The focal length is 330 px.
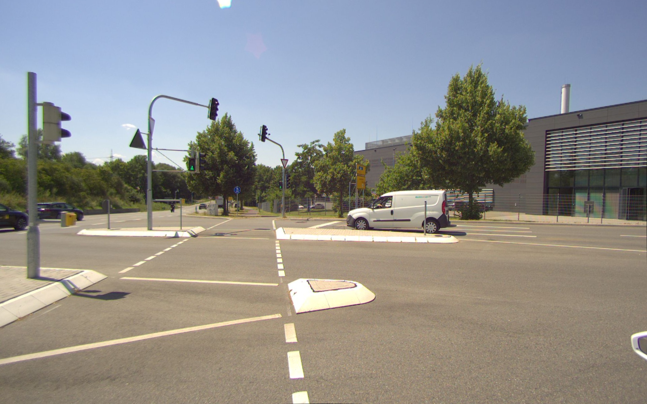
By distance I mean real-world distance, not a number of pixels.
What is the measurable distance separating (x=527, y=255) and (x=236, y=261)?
7.51 metres

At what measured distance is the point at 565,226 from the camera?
1560cm

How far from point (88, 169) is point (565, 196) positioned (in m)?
73.8

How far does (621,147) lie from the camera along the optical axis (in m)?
34.7

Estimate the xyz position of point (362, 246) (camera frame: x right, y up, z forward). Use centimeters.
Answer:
(109, -123, 995)

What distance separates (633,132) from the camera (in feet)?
118

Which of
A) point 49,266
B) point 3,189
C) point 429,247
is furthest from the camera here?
point 3,189

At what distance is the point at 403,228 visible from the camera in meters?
15.6

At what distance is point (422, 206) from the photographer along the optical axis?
12.5 metres

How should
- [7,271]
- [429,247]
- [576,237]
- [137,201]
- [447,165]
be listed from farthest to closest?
[137,201], [447,165], [576,237], [429,247], [7,271]

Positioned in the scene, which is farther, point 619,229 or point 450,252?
point 619,229

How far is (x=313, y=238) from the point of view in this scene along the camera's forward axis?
1202 cm

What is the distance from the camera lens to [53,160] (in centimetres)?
5057

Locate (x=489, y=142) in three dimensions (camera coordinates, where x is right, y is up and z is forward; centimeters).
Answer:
(964, 354, 1960)

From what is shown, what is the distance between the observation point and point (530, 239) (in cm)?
1179

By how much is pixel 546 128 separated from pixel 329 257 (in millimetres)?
42537

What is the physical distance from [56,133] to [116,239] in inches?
262

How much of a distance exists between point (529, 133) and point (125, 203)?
232ft

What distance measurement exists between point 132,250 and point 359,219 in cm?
928

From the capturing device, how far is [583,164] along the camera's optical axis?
124ft

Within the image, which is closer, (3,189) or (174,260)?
(174,260)

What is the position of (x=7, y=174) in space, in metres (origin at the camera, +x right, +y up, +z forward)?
(-38.19, 3.42, 39.79)

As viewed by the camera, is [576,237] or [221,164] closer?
[576,237]
